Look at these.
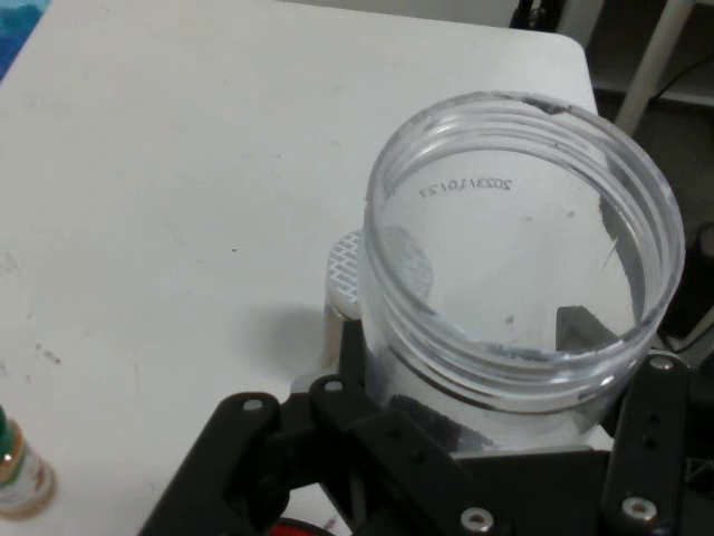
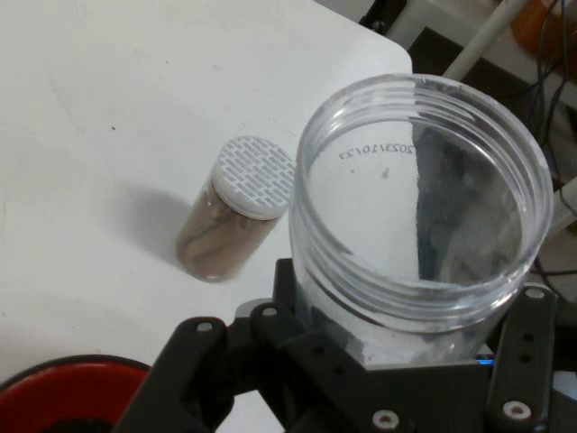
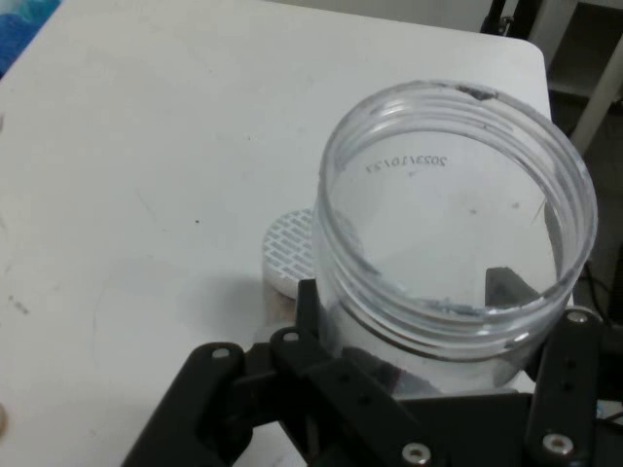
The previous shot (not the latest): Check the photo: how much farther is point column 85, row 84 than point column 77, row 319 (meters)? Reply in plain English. Around 0.119m deeper.
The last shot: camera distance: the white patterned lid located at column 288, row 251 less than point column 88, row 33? yes
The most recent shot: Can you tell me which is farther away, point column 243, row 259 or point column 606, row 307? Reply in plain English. Point column 606, row 307 is deeper.
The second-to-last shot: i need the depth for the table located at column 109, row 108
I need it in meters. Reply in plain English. Roughly 0.514m.
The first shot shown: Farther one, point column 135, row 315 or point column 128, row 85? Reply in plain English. Point column 128, row 85 is the farther one.
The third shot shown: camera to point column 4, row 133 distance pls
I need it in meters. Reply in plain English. About 0.585m from the camera.
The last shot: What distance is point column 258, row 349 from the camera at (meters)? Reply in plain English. About 0.145m from the camera.
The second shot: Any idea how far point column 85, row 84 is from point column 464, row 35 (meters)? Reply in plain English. I'd say 0.900m.
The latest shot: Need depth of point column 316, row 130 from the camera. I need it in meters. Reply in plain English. Maybe 0.617m.
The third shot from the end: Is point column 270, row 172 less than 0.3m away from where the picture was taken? no
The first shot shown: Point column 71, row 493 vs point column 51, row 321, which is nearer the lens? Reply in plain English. That would be point column 71, row 493.
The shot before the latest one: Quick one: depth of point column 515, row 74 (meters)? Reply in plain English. About 1.229m.
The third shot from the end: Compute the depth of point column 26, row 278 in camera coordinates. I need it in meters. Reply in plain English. 0.525m, roughly.
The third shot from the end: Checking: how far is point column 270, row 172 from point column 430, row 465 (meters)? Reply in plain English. The distance is about 0.529m.
